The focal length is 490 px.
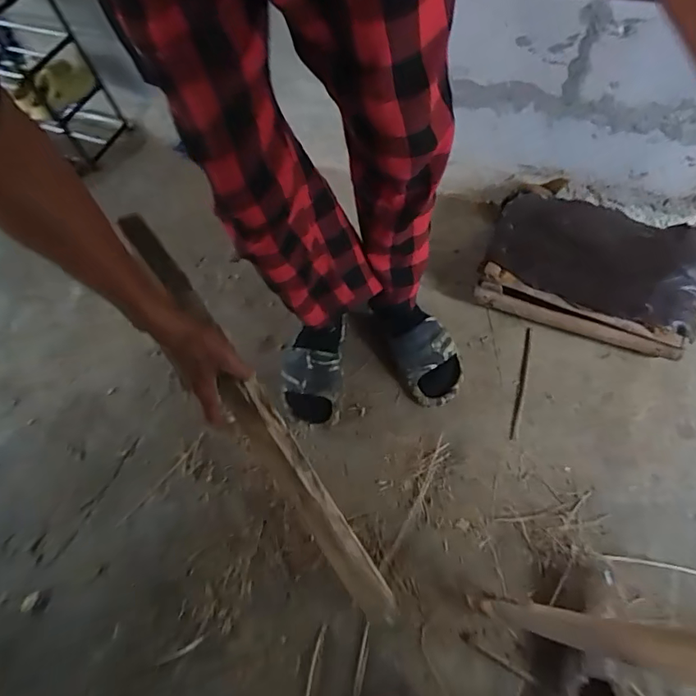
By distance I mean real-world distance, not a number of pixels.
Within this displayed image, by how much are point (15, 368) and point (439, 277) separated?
1016mm

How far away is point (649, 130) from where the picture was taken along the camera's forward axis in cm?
98.3

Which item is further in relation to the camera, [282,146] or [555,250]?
[555,250]

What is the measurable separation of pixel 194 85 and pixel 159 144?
113.9cm

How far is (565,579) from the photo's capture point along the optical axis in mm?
775

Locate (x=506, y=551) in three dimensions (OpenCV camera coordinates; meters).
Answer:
(0.267, 0.342, 0.832)

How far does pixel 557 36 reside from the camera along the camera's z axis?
0.92m

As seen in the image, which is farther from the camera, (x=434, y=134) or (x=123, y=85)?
(x=123, y=85)

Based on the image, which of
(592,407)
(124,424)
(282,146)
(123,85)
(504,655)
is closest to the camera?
(282,146)

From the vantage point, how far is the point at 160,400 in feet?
3.35

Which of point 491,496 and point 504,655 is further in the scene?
point 491,496

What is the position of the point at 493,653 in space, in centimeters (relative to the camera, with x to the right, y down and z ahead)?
(22.4, 47.0, 76.0)

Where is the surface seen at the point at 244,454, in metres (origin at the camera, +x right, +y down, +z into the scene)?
(-0.200, 0.204, 0.952)

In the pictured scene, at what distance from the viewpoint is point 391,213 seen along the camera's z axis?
757 millimetres

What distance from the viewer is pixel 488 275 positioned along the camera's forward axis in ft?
3.26

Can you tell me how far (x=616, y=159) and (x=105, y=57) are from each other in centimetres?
133.6

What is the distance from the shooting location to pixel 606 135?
1027mm

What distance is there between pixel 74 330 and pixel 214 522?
1.902ft

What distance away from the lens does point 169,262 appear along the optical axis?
0.62 m

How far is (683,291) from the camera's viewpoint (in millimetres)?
907

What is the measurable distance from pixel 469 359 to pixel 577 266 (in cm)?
27.6

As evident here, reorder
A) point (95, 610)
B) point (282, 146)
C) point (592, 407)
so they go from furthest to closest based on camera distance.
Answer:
point (592, 407) > point (95, 610) > point (282, 146)

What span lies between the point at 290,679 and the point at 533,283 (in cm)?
81.1
